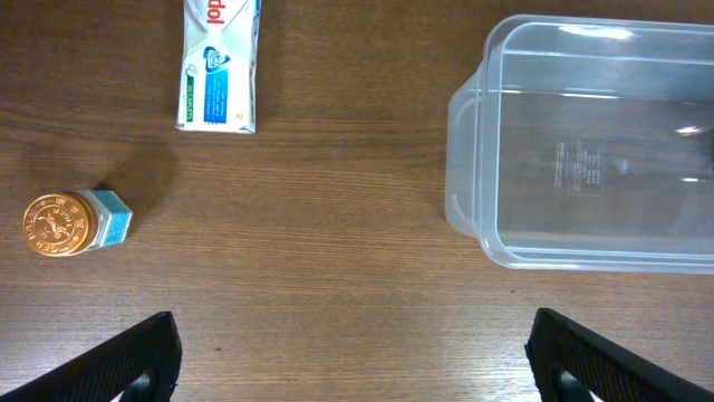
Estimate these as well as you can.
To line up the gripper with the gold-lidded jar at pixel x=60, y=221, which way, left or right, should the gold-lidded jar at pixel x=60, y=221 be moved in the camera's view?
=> right
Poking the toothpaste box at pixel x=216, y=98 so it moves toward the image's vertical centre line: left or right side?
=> left
